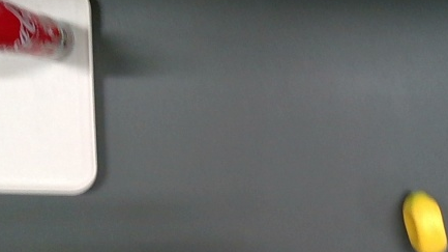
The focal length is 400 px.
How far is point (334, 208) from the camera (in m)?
0.548
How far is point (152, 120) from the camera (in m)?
0.520
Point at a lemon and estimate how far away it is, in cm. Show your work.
Location: (423, 223)
Edge pixels: (405, 230), (443, 219)
Span in pixels = sqrt((443 - 405)^2 + (230 - 219)^2) = 40 px
Real span: about 5.0 cm
Depth = focal length * real span / span in pixels = 400 * 5.0 / 40 = 50.0 cm
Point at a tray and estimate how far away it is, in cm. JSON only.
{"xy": [20, 136], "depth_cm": 51.3}
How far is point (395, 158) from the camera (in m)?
0.541
